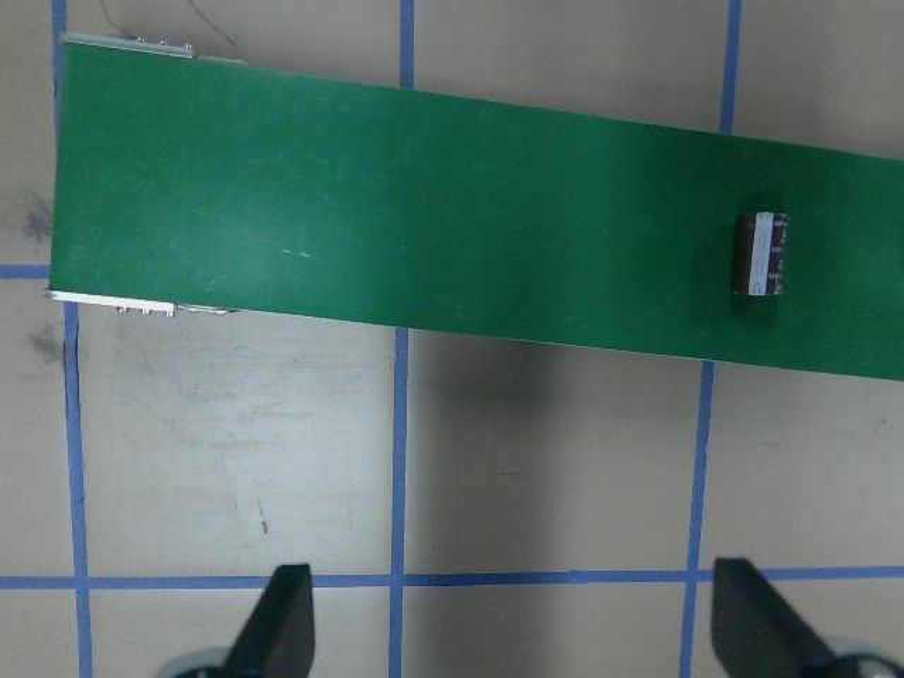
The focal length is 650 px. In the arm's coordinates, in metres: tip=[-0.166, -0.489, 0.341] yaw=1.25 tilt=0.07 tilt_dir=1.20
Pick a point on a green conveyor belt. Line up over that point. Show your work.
Green conveyor belt: at (221, 184)
Spot straight below the gripper: (442, 367)
Gap right in the picture ≈ -0.140 m
Gap up in the picture ≈ 0.130 m
Picture right, in the arm's axes = (cos(yaw), sin(yaw)) = (cos(1.25), sin(1.25)) = (0.315, 0.949)
Picture up, in the arm's axes = (-sin(yaw), cos(yaw)) = (-0.949, 0.315)
Move = gap right × picture right + gap up × picture up = -0.140 × (0.315, 0.949) + 0.130 × (-0.949, 0.315) = (-0.167, -0.092) m
Target = tip + move = (-0.166, -0.489) + (-0.167, -0.092) = (-0.333, -0.581) m
Length of the move = √((-0.167)² + (-0.092)²) = 0.191 m
Lined up already (within 0.02 m)? 0.191 ≥ 0.02, so no
